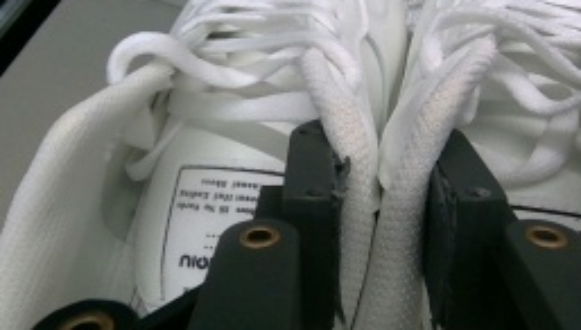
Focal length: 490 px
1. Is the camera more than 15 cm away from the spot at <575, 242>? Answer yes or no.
no
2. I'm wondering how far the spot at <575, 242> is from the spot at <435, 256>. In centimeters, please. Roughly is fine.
2 cm
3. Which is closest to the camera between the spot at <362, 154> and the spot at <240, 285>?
the spot at <240, 285>
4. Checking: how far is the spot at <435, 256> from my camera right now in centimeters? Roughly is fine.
8 cm
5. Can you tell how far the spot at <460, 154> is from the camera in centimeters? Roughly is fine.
9 cm
